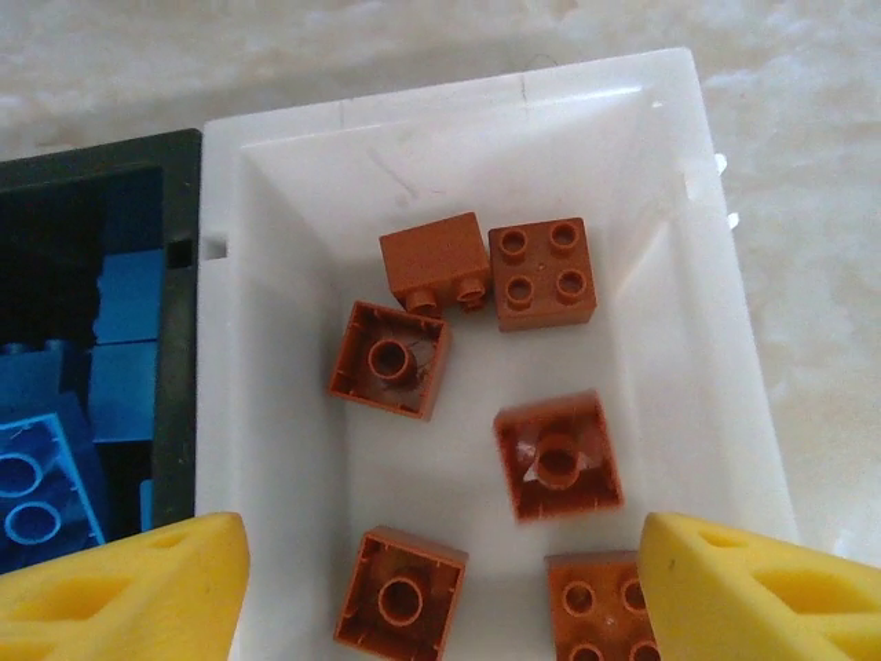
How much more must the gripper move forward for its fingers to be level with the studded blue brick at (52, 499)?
5.2 cm
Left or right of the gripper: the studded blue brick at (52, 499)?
left
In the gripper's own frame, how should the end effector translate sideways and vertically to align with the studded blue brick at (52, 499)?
11.3 cm to the left; 3.8 cm down
